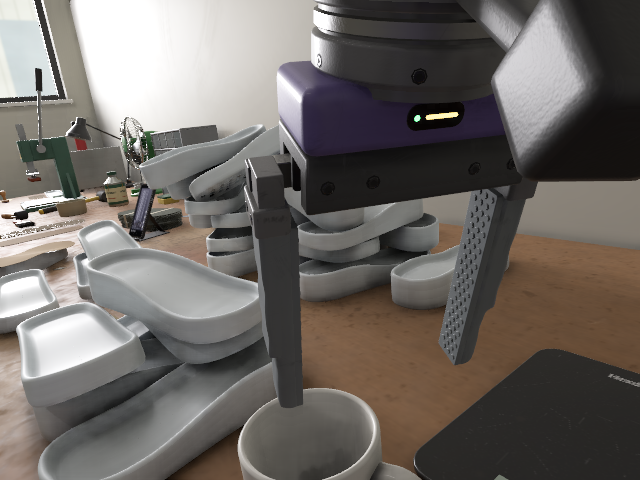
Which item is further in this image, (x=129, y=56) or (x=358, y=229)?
(x=129, y=56)

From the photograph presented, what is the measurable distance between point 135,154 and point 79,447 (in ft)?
6.928

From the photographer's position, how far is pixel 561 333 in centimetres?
49.4

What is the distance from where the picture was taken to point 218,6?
1638mm

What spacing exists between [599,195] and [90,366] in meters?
0.805

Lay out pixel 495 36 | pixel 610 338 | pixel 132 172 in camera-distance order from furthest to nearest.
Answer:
pixel 132 172 → pixel 610 338 → pixel 495 36

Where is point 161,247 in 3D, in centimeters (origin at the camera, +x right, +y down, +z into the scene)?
(-40.3, 1.9, 111.3)

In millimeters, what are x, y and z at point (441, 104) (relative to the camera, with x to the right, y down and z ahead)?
(36, -40, 130)

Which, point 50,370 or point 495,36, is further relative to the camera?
point 50,370

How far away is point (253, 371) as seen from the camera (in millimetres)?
409

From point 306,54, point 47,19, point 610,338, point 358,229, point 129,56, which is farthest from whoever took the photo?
point 47,19

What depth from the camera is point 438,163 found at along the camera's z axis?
0.143 metres

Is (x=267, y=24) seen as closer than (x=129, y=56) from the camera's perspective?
Yes

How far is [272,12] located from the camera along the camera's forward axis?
138.0 cm

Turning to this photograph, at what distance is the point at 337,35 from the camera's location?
0.122m

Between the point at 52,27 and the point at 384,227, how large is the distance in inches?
153.23

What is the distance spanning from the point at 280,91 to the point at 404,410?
0.337m

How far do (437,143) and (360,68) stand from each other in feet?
0.122

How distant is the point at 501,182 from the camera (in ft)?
0.508

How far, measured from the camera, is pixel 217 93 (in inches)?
71.65

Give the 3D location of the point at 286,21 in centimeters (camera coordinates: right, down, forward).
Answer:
(-10.2, -66.7, 133.5)

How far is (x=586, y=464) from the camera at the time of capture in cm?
29.5

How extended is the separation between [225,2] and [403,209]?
128.3 cm
